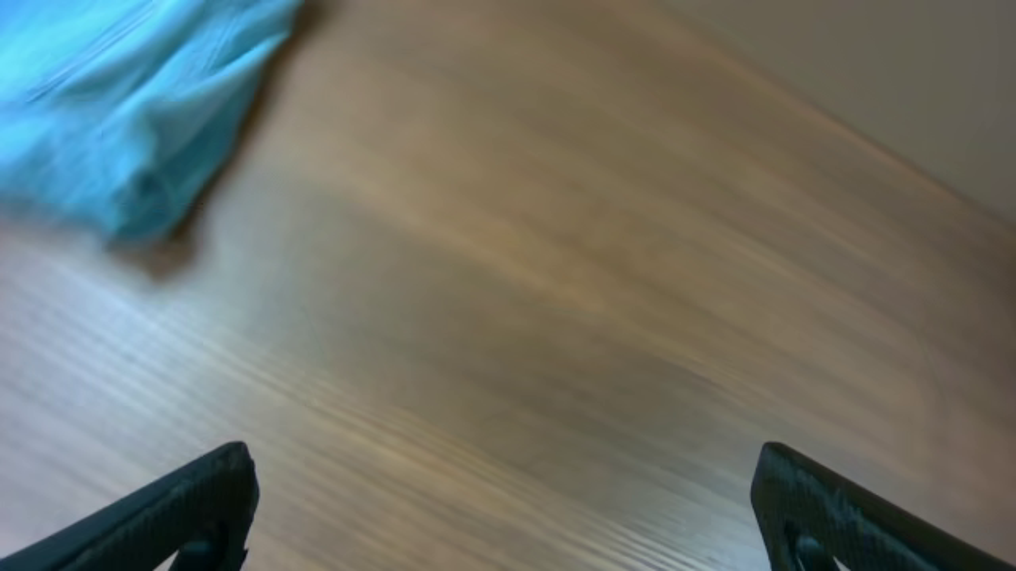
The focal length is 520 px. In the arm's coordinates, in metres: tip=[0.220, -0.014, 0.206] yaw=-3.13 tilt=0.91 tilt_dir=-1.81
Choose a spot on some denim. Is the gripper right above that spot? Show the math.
Denim: at (132, 72)
Going straight down, the gripper lands at: (384, 497)
Error right in the image ~ -0.171 m
Error up in the image ~ 0.224 m
Image right, in the arm's axes = (cos(yaw), sin(yaw)) = (cos(-3.13), sin(-3.13)) = (-1.000, -0.012)
Image up, in the arm's axes = (-sin(yaw), cos(yaw)) = (0.012, -1.000)
Move = error right * image right + error up * image up = -0.171 * (-1.000, -0.012) + 0.224 * (0.012, -1.000) = (0.174, -0.222) m
New position = tip + move = (0.220, -0.014) + (0.174, -0.222) = (0.394, -0.236) m
Length of the move = sqrt(0.174**2 + (-0.222)**2) = 0.282 m
Lined up (within 0.02 m)? 0.282 >= 0.02, so no
